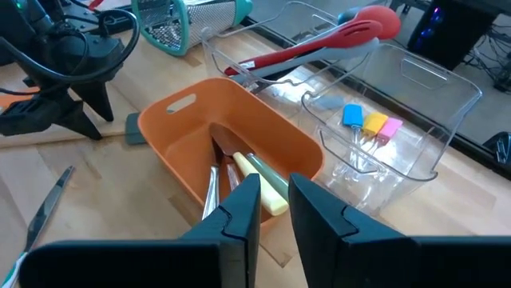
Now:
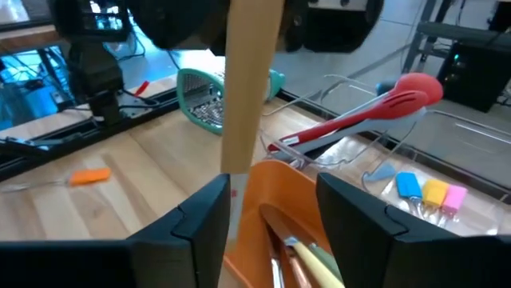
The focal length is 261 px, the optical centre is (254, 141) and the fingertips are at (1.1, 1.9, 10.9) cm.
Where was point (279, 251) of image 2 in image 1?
[220, 162]
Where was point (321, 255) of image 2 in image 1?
[255, 161]
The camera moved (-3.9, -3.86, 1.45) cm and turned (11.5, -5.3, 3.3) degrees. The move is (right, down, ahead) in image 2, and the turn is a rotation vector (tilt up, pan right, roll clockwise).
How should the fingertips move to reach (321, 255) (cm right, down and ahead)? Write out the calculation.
Same point in image 1: (255, 161)
Lens distortion: small
With the camera's turn undone = (255, 161) rotated by (-11.5, 5.3, -3.3) degrees = (283, 215)
Parallax in y = 215 − 255 = -40 px
Pixels from centre = 215 − 141 = 74 px
Depth = (focal length × move down − pixels from centre × move ahead) / parallax = (261 × (-3.86) − 74 × 1.45) / (-40) = (-1007.46 − 107.3) / (-40) = -1114.76 / (-40) = 27.9 cm
Right of the camera = (x − centre x) × depth / focal length = (321 − 254) × 27.9 / 261 = 7.2 cm
Down from the camera = (y − centre y) × depth / focal length = (255 − 141) × 27.9 / 261 = 12.2 cm
From the fingertips = (right, down, depth) − fingertips = (7.2, 12.2, 27.9) − (1.1, 1.9, 10.9) = (6.1, 10.3, 17.0) cm
Between the fingers? no
